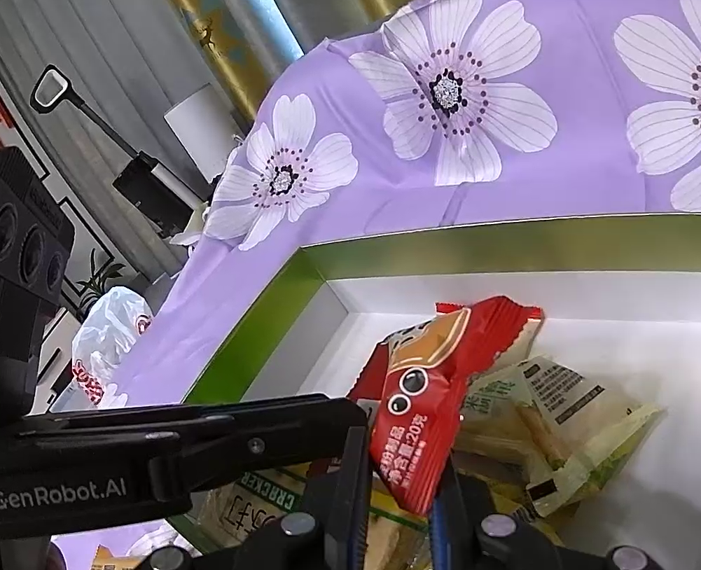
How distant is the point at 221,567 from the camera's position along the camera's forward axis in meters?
0.066

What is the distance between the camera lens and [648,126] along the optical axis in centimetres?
29.3

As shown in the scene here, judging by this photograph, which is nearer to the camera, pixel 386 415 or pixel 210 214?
pixel 386 415

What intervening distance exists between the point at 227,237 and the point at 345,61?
28.4 centimetres

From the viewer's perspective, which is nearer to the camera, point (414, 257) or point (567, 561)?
point (567, 561)

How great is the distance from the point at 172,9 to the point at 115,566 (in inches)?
55.60

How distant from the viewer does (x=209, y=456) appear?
0.300ft

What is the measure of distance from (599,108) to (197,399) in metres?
0.404

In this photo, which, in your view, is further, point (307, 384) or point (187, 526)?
point (307, 384)

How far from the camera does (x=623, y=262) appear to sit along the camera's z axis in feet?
0.588

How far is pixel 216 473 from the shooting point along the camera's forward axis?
3.64 inches

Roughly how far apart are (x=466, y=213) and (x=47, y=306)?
0.329 meters

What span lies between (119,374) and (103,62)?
1.408 metres

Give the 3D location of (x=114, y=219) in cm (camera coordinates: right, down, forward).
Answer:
(-128.7, -38.3, 207.5)

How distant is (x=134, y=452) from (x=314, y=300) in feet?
0.806

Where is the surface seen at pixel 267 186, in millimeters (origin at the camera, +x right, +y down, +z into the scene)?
(-128, -150, 636)

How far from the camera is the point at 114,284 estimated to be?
2214 millimetres

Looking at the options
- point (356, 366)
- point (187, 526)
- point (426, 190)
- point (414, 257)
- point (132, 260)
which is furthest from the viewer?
point (132, 260)

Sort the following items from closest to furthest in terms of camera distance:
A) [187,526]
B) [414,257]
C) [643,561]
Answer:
[643,561] < [187,526] < [414,257]

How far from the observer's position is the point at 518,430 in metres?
0.142

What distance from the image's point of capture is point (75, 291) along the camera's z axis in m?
2.064

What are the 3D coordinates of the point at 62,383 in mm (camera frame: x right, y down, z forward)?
(-1449, 432, 1749)

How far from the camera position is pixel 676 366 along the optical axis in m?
0.164
